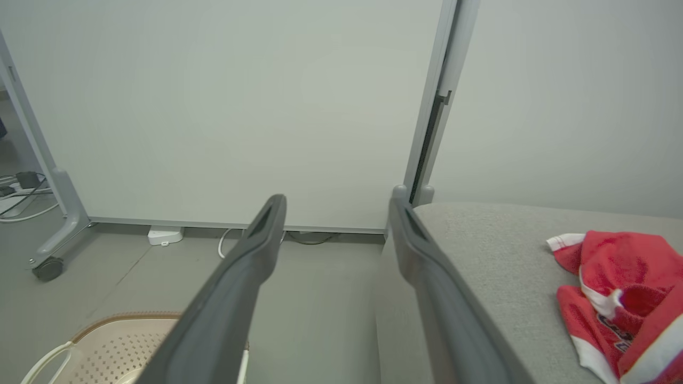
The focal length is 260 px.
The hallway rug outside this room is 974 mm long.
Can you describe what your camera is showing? Your two gripper fingers reach toward white panels on a grey floor, with a beige perforated basket at the lower left and a red and white garment on a grey fabric surface at the right.
How far is the red garment @ (613,287) from me, looking through this camera? Answer in a sentence. The camera sees the red garment @ (613,287) at a depth of 23.2 centimetres.
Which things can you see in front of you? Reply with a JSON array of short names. ["red and white garment", "grey fabric-covered surface", "beige perforated basket", "white panels with grey frames", "caster wheel", "cables", "gripper fingers"]
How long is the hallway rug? 974 mm
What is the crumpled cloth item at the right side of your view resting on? A grey fabric surface
